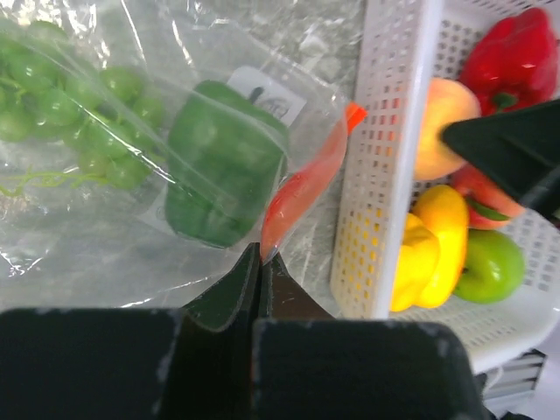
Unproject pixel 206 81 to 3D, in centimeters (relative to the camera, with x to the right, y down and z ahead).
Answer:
(-5.0, -9.0, 23.6)

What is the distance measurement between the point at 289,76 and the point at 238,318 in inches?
9.07

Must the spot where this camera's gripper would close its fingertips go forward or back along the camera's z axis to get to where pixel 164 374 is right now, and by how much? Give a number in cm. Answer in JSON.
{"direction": "back", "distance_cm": 11.6}

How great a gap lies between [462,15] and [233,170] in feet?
0.88

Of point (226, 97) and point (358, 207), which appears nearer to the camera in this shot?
point (226, 97)

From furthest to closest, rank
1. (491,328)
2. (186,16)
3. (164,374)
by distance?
1. (491,328)
2. (186,16)
3. (164,374)

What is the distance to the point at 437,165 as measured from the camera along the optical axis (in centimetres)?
25.2

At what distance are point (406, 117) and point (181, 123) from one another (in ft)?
0.46

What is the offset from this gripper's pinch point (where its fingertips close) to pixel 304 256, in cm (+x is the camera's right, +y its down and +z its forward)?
(3.0, 2.3, 16.4)

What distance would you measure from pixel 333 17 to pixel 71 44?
18.8 centimetres

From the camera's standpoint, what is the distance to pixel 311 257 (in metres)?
0.32

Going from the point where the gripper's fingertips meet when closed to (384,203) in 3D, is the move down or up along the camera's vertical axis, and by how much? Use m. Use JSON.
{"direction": "up", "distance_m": 0.023}

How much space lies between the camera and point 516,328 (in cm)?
34.3

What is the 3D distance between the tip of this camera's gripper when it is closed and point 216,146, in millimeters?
105

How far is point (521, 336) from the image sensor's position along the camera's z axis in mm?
335

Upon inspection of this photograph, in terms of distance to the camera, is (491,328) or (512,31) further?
(491,328)

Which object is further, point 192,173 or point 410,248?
point 410,248

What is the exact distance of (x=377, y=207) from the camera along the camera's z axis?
22.7 centimetres

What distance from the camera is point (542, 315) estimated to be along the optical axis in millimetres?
350

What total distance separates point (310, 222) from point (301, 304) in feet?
0.73

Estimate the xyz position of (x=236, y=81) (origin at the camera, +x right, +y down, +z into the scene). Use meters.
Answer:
(-0.030, -0.094, 0.247)

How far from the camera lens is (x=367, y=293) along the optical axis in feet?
0.79

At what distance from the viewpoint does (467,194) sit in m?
0.33

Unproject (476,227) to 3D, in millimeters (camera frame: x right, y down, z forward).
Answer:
(198, 16, 341)

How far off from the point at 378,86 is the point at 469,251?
0.20 meters

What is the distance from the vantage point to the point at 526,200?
0.18 metres

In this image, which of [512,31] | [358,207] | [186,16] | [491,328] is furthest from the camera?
[491,328]
